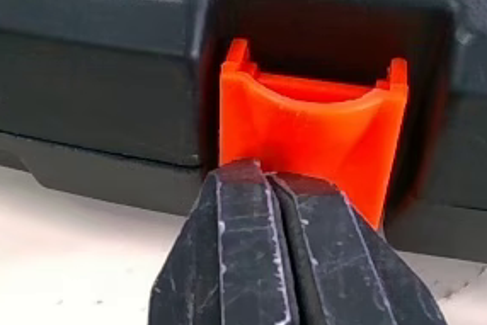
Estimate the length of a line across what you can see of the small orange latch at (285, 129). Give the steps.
Physical size ≈ 2.8 cm
Endpoints: (218, 121), (397, 144)
Size in pixels = sqrt((397 - 218)^2 + (144 - 121)^2) = 180 px
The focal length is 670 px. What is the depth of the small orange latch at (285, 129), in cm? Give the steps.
Distance from the camera = focal length * physical size / size in pixels = 670 * 2.8 / 180 = 10.4 cm
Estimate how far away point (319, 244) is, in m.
0.07
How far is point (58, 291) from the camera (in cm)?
14.4
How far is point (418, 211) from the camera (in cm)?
11.9
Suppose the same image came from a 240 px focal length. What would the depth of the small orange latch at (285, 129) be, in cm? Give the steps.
Distance from the camera = focal length * physical size / size in pixels = 240 * 2.8 / 180 = 3.7 cm
